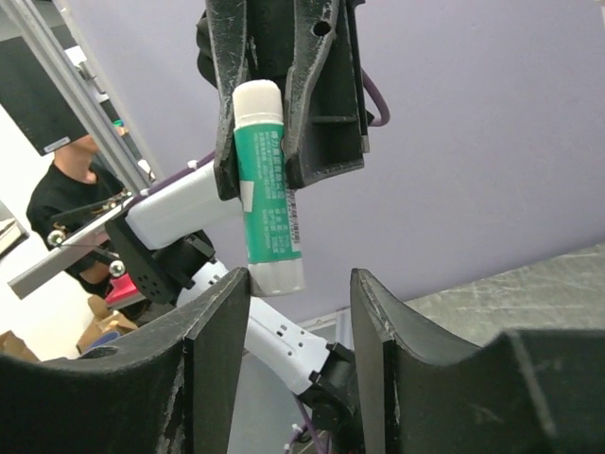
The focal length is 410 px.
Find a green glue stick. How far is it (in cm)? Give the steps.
Location: (267, 196)
Endpoints: (254, 80), (279, 295)
Span in pixels = sqrt((279 - 254)^2 + (295 - 80)^2) = 216 px
Actual span ≈ 7.5 cm
Distance = focal length * actual span / span in pixels = 410 * 7.5 / 216 = 14.2 cm
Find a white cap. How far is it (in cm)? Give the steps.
Location: (255, 95)
Endpoints: (234, 105), (281, 100)
Span in pixels = sqrt((281 - 234)^2 + (105 - 100)^2) = 47 px
Actual span ≈ 1.7 cm
Distance = focal length * actual span / span in pixels = 410 * 1.7 / 47 = 14.8 cm
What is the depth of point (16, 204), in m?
2.683
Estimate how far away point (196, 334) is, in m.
0.085
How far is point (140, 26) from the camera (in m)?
0.675
